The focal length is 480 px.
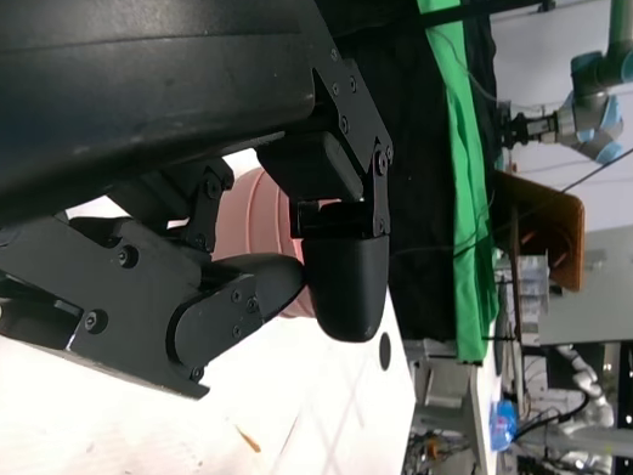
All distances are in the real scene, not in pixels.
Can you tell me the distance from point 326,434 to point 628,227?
5.391ft

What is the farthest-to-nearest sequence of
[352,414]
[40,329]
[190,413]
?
1. [352,414]
2. [190,413]
3. [40,329]

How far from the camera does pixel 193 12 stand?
0.074m

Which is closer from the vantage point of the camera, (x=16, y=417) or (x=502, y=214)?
(x=16, y=417)

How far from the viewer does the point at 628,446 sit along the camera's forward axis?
2.505 meters

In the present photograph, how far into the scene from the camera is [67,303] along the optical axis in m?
0.081

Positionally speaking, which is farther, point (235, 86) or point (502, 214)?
point (502, 214)

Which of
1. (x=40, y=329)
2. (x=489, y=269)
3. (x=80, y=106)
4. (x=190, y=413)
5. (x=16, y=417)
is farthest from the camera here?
(x=489, y=269)

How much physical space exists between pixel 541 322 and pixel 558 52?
1.076 metres

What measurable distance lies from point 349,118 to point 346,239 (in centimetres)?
3.5

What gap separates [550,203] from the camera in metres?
1.141

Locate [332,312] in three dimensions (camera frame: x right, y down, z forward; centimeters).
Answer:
(0.5, 2.4, 15.1)

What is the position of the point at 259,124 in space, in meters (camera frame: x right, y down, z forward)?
(-0.010, -0.020, 0.086)

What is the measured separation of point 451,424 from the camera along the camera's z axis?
1489 millimetres

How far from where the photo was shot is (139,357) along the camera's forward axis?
0.303 ft

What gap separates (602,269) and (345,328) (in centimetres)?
173.1

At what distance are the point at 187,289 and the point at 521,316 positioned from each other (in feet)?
3.827

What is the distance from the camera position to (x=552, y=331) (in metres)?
1.478

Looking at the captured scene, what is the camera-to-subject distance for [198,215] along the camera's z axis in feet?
0.438

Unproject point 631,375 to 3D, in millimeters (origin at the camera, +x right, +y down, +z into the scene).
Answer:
(2526, 1114, 3783)

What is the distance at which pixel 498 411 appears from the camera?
1.517 meters

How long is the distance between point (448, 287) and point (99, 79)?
108.4 cm

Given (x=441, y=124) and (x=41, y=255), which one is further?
(x=441, y=124)
